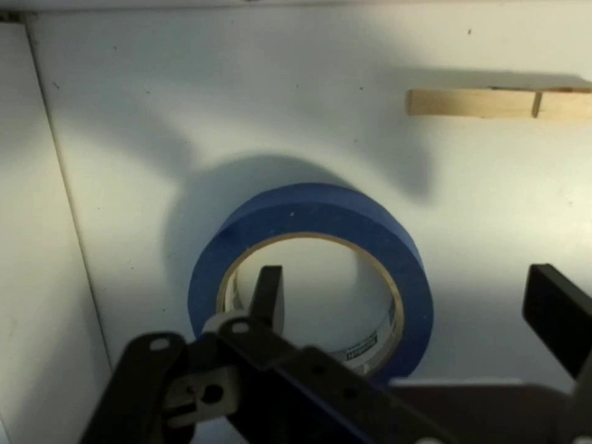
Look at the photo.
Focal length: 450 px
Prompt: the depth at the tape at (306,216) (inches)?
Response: Close to 6.9 inches.

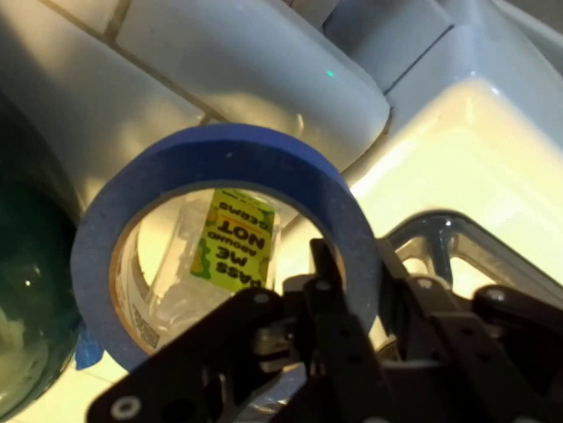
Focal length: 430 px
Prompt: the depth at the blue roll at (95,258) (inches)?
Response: Close to 5.4 inches.

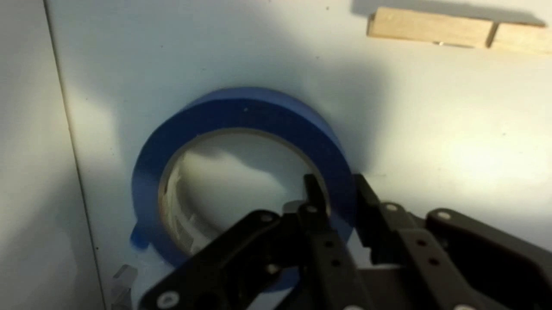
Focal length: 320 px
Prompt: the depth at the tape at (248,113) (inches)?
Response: Close to 5.2 inches.

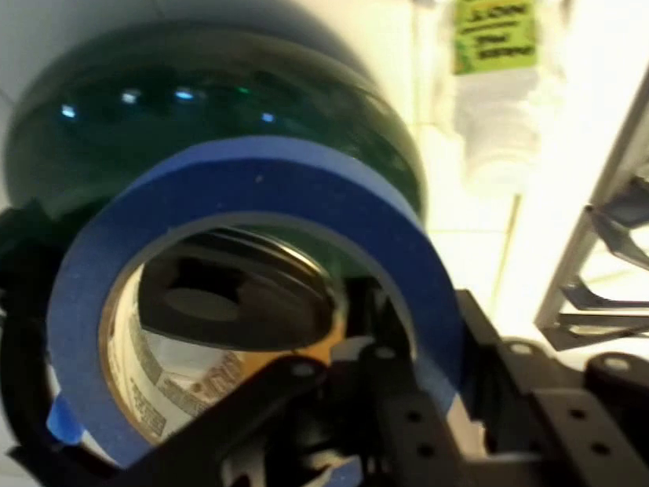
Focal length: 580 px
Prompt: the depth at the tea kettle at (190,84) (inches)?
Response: Close to 8.7 inches.

